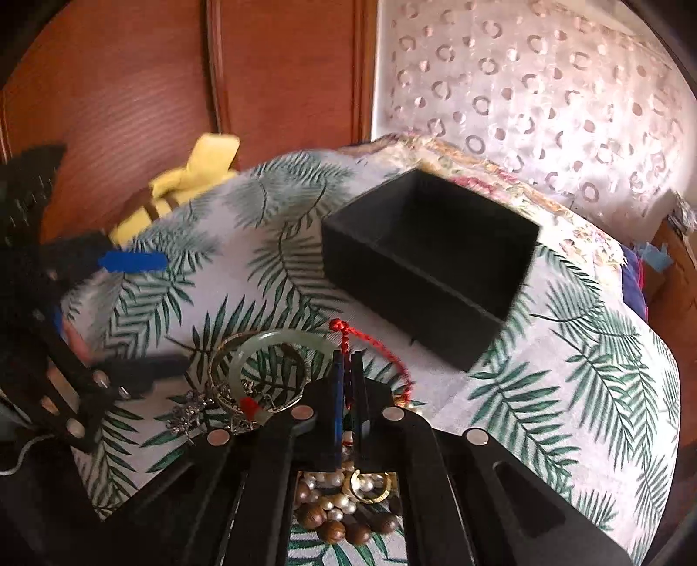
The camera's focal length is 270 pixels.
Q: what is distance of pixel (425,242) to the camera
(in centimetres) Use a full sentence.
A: From the viewpoint of this photo, pixel (425,242) is 24.0cm away.
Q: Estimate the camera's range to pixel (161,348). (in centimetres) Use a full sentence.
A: Seen from the camera, pixel (161,348) lies at a depth of 16.6cm.
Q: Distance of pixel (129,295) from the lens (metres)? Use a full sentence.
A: Looking through the camera, pixel (129,295) is about 0.199m away.
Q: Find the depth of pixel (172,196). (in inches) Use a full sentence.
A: Looking through the camera, pixel (172,196) is about 19.2in away.
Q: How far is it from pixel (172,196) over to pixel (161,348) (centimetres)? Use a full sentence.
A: The distance separating pixel (172,196) and pixel (161,348) is roughly 49.0cm.
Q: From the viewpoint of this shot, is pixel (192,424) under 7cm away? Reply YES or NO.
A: NO
